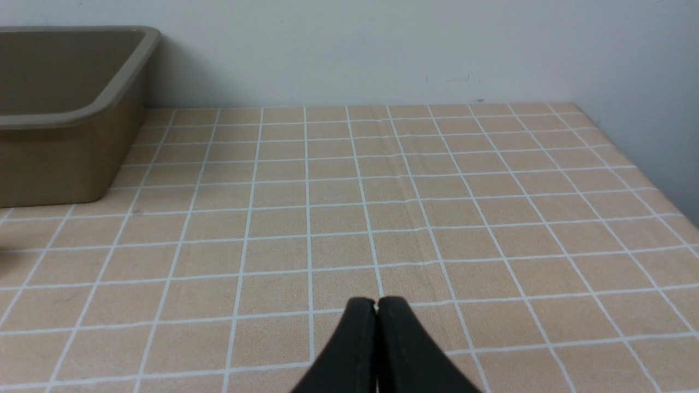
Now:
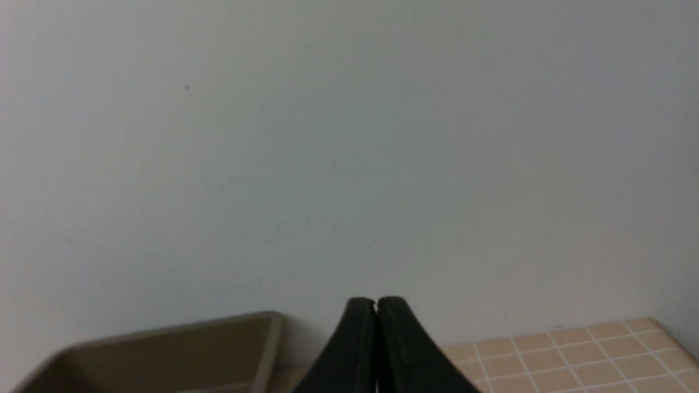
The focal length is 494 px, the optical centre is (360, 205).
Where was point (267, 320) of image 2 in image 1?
[140, 34]
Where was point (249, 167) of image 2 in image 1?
out of view
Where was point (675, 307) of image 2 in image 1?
[604, 92]
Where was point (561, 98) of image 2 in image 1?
out of view
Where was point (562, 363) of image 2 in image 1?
[478, 130]
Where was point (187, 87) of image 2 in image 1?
out of view
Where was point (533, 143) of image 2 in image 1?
out of view
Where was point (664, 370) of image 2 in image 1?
[581, 144]
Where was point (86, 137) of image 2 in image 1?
out of view
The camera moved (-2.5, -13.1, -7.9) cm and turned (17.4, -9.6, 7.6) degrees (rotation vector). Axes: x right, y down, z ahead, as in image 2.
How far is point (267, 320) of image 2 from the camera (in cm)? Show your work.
Match in image 1: (140, 34)
Lens distortion: small
With the camera's turn undone = (140, 34) rotated by (-17.4, 9.6, -7.6) degrees = (232, 217)
Parallax in y = 217 - 320 = -103 px
Pixels from centre = 217 - 205 = 12 px
Depth = (focal length × move down - pixels from centre × move ahead) / parallax = (494 × (-13.1) - 12 × (-7.9)) / (-103) = (-6471.4 - (-94.8)) / (-103) = -6376.6 / (-103) = 61.9 cm
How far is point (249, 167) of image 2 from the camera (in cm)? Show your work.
Match in image 1: out of view, so can't triangulate
Depth ≈ 57.2 cm
